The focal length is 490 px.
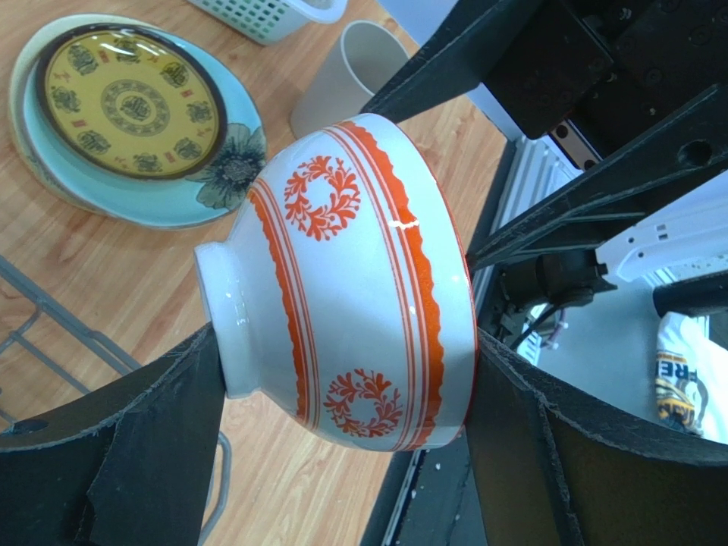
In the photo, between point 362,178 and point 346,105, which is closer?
point 362,178

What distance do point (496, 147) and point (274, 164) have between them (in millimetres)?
685

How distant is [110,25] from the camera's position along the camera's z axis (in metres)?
0.416

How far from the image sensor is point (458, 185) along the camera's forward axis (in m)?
0.690

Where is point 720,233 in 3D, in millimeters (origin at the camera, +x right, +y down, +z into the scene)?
(337, -38, 473)

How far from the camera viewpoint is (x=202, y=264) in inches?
5.22

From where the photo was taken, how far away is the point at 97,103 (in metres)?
0.401

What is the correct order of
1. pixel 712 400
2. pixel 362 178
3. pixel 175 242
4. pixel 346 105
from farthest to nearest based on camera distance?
pixel 712 400 > pixel 346 105 > pixel 175 242 > pixel 362 178

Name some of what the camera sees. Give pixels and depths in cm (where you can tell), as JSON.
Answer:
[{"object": "yellow patterned plate", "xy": [129, 102], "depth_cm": 41.7}, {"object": "beige cup", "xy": [357, 68]}, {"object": "bowl", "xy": [346, 285], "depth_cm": 11.9}, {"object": "pale teal plate", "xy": [233, 181], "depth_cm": 45.0}]

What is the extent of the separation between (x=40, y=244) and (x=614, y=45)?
397mm

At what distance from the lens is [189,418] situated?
107 mm

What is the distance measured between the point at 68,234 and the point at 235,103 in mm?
194

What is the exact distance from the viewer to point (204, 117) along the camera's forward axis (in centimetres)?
45.1

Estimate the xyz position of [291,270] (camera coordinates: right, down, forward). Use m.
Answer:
(-0.018, -0.001, 0.123)

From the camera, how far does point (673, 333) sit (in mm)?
872

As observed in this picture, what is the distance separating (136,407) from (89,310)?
1.137 ft

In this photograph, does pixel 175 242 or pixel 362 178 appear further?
pixel 175 242

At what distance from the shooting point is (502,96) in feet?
0.739
